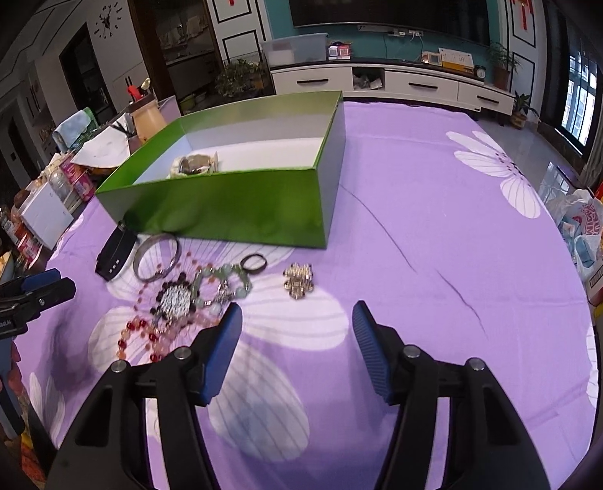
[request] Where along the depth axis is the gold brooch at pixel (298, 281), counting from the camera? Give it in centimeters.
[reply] 16.3 centimeters
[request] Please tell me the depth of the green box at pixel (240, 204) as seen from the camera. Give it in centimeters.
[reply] 16.6 centimeters
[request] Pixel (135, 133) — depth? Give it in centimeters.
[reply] 40.9 centimeters
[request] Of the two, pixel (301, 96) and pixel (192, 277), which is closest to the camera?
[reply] Pixel (192, 277)
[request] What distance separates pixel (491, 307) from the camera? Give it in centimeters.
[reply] 12.9 centimeters
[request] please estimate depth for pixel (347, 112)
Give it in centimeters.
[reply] 38.9 centimeters
